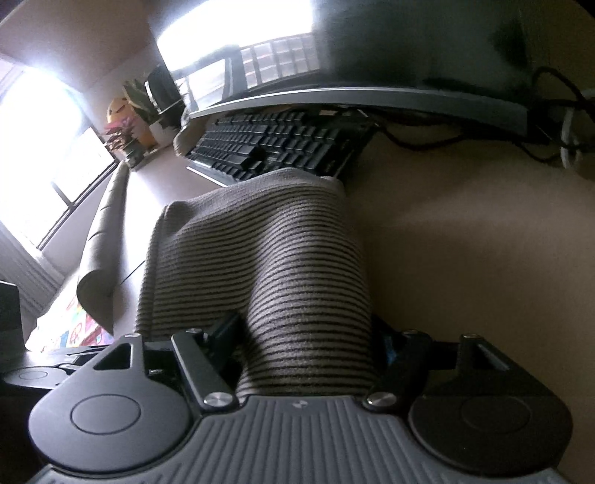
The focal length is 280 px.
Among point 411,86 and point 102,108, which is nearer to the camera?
point 411,86

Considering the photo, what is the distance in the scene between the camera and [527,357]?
124mm

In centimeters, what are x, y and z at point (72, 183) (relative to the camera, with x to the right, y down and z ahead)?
(-203.3, -62.3, 174.1)

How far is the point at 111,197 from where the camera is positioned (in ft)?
2.349

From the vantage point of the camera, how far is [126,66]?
1.000 meters

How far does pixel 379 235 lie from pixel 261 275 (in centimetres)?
13.0

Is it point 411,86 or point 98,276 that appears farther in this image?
point 98,276

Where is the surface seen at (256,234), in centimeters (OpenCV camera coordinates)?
(-3.1, -1.3, 17.7)

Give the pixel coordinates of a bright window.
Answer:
[37,149]

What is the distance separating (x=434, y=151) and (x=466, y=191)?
83 mm

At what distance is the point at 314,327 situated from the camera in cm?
12.0

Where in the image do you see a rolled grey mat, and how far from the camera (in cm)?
(100,261), 39.7 cm

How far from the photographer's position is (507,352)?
0.436 ft

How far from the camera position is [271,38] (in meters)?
0.217

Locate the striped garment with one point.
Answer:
(283, 261)

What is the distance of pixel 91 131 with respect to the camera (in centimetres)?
163.4

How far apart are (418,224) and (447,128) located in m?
0.171

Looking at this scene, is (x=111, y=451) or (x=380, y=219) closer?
(x=111, y=451)

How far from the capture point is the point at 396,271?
0.694 ft

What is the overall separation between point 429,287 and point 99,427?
20.5cm

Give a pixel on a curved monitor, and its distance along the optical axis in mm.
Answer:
(372, 97), 188 mm
